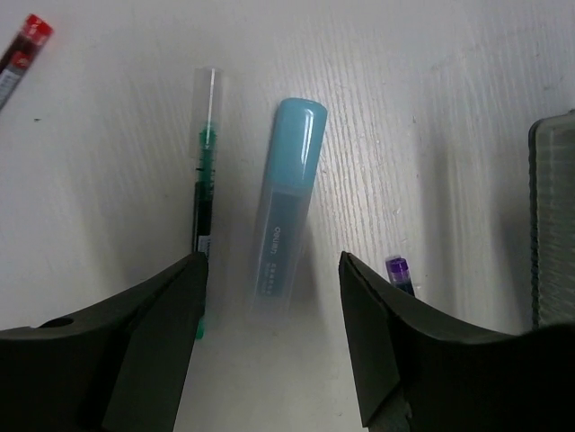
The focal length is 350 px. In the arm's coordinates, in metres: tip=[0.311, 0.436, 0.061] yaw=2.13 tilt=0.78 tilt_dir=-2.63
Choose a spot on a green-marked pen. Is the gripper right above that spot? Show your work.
Green-marked pen: at (207, 103)
Spot straight below the gripper: (272, 243)
Offset right in the image: about -0.033 m
Offset up in the image: about 0.073 m
Image right, in the arm's axes = (cos(yaw), sin(yaw)) = (cos(2.13), sin(2.13)) = (-0.531, 0.848)
Image up, in the arm's axes = (-sin(yaw), cos(yaw)) = (-0.848, -0.531)
Move = offset right * image right + offset up * image up = -0.033 * (-0.531, 0.848) + 0.073 * (-0.848, -0.531) = (-0.044, -0.067) m
Goal = tip + move = (0.311, 0.436) + (-0.044, -0.067) = (0.267, 0.369) m
Distance to move = sqrt((-0.044)^2 + (-0.067)^2) = 0.080 m
Lined up (within 0.02 m)? 0.080 >= 0.02, so no
